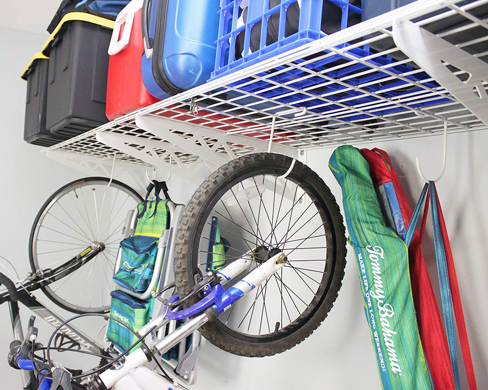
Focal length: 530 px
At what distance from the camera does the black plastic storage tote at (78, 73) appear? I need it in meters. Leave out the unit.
1.73
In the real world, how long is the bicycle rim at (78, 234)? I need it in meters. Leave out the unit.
0.72
